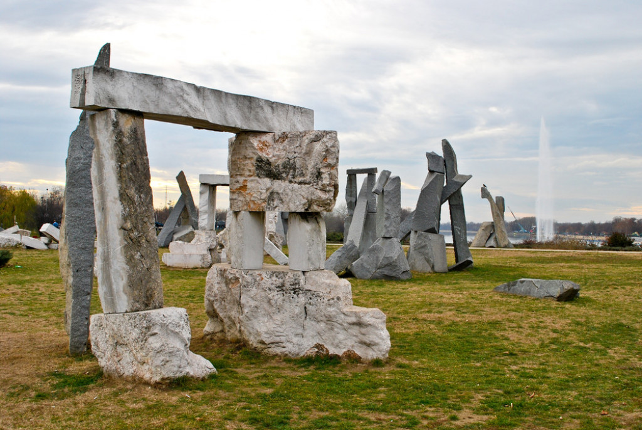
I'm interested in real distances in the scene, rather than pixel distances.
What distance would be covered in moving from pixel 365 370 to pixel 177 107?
319 centimetres

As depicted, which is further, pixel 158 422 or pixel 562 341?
pixel 562 341

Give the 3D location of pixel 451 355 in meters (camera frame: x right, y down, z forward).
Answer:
(1.47, 1.58, 6.36)

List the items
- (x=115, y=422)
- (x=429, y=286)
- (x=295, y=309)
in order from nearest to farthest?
(x=115, y=422)
(x=295, y=309)
(x=429, y=286)

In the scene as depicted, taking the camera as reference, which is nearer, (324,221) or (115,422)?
(115,422)

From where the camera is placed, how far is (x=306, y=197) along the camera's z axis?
612 cm

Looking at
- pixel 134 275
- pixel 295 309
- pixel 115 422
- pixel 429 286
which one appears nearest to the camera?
pixel 115 422

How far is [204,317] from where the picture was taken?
8445 mm

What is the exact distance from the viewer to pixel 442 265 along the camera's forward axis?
14.3 metres

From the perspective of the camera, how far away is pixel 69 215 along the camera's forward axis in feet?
20.0

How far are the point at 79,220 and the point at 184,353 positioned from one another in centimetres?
205

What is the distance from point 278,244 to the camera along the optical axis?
61.7 feet

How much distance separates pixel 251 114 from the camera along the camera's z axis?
246 inches

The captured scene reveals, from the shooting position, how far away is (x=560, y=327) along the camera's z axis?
304 inches

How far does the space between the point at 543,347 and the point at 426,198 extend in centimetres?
796

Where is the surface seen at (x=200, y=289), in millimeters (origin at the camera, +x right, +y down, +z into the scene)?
(-2403, 1473, 11273)

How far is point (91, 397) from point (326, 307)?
2.43m

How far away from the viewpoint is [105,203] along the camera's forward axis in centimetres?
507

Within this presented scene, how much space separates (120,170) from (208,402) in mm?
2145

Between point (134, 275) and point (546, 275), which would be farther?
point (546, 275)

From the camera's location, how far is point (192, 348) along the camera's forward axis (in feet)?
21.6

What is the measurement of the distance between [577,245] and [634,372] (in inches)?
762

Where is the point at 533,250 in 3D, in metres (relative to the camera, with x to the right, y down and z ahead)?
(8.30, 1.37, 22.08)
